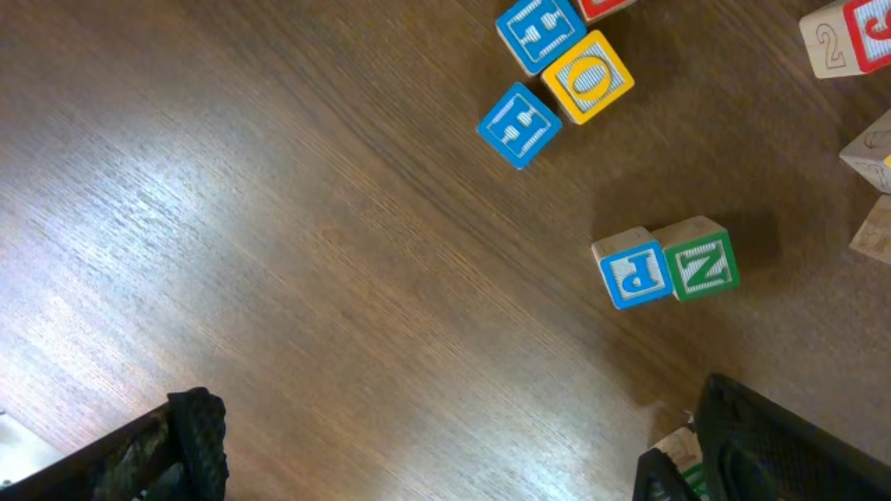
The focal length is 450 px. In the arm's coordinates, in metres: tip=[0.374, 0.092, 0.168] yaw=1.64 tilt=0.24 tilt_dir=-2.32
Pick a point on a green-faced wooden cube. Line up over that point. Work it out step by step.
Green-faced wooden cube: pixel (694, 241)
Where the gripper would land: (495, 226)
Gap right in the image ≈ 0.098 m
Gap up in the image ≈ 0.004 m
Image right, in the arm's axes = (cos(yaw), sin(yaw)) = (cos(1.64), sin(1.64)) = (-0.069, 0.998)
Image up, in the arm's axes = (-sin(yaw), cos(yaw)) = (-0.998, -0.069)
Move = gap right · image right + gap up · image up = 0.098 · (-0.069, 0.998) + 0.004 · (-0.998, -0.069) = (-0.011, 0.098) m
Target = tip + move = (0.374, 0.092) + (-0.011, 0.098) = (0.363, 0.190) m
Distance to move = √((-0.011)² + 0.098²) = 0.099 m
Already lined up (within 0.02 m)? 0.099 ≥ 0.02, so no
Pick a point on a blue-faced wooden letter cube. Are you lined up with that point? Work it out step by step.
Blue-faced wooden letter cube: pixel (629, 256)
Where the gripper would land: (495, 226)
Gap right in the image ≈ 0.069 m
Gap up in the image ≈ -0.005 m
Image right, in the arm's axes = (cos(yaw), sin(yaw)) = (cos(1.64), sin(1.64)) = (-0.069, 0.998)
Image up, in the arm's axes = (-sin(yaw), cos(yaw)) = (-0.998, -0.069)
Move = gap right · image right + gap up · image up = 0.069 · (-0.069, 0.998) + (-0.005) · (-0.998, -0.069) = (0.000, 0.069) m
Target = tip + move = (0.374, 0.092) + (0.000, 0.069) = (0.374, 0.161) m
Distance to move = √(0.000² + 0.069²) = 0.069 m
Lined up (within 0.02 m)? 0.069 ≥ 0.02, so no
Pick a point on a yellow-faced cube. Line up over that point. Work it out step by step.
Yellow-faced cube: pixel (586, 77)
Where the gripper would land: (495, 226)
Gap right in the image ≈ 0.040 m
Gap up in the image ≈ 0.078 m
Image right, in the arm's axes = (cos(yaw), sin(yaw)) = (cos(1.64), sin(1.64)) = (-0.069, 0.998)
Image up, in the arm's axes = (-sin(yaw), cos(yaw)) = (-0.998, -0.069)
Move = gap right · image right + gap up · image up = 0.040 · (-0.069, 0.998) + 0.078 · (-0.998, -0.069) = (-0.081, 0.035) m
Target = tip + move = (0.374, 0.092) + (-0.081, 0.035) = (0.293, 0.127) m
Distance to move = √((-0.081)² + 0.035²) = 0.088 m
Already lined up (within 0.02 m)? 0.088 ≥ 0.02, so no
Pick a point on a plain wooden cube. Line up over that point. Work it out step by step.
Plain wooden cube: pixel (868, 152)
Where the gripper would land: (495, 226)
Gap right in the image ≈ 0.170 m
Gap up in the image ≈ 0.048 m
Image right, in the arm's axes = (cos(yaw), sin(yaw)) = (cos(1.64), sin(1.64)) = (-0.069, 0.998)
Image up, in the arm's axes = (-sin(yaw), cos(yaw)) = (-0.998, -0.069)
Move = gap right · image right + gap up · image up = 0.170 · (-0.069, 0.998) + 0.048 · (-0.998, -0.069) = (-0.060, 0.166) m
Target = tip + move = (0.374, 0.092) + (-0.060, 0.166) = (0.314, 0.258) m
Distance to move = √((-0.060)² + 0.166²) = 0.177 m
Already lined up (within 0.02 m)? 0.177 ≥ 0.02, so no
